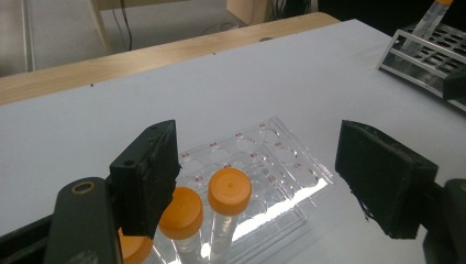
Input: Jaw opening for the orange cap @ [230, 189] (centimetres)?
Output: That'd be about 2.0 cm.
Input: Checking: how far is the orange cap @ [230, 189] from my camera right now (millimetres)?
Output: The orange cap @ [230, 189] sits about 112 mm away.
